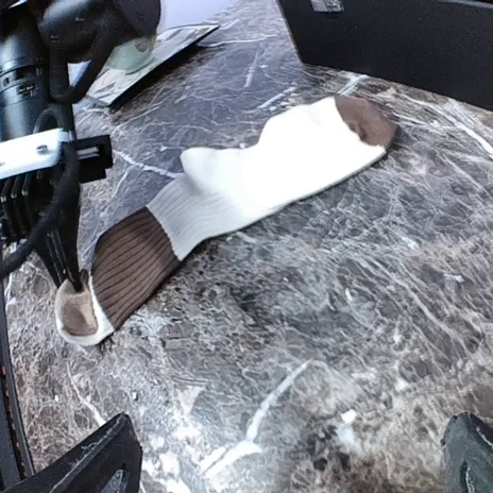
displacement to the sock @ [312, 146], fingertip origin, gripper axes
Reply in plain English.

Seen from the gripper's frame, the fingertips reach the sock @ [312, 146] by moving 1.3 cm right, 5.2 cm up and 18.0 cm forward.

